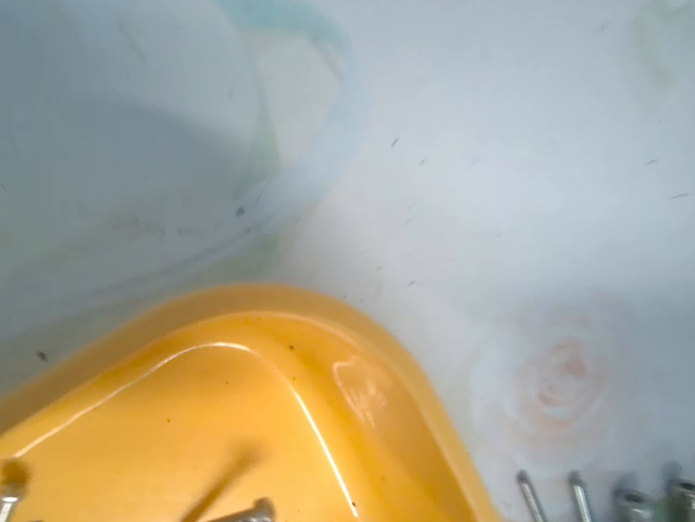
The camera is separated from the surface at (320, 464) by 6 in.
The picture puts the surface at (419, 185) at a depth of 7 in.
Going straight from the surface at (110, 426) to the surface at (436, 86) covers 7 in.
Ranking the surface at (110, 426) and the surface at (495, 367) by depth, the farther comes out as the surface at (495, 367).
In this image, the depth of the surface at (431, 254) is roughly 7 in.
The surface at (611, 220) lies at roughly 8 in from the camera.
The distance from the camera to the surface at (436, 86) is 7 in.
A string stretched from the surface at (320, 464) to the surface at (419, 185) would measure 4 in.
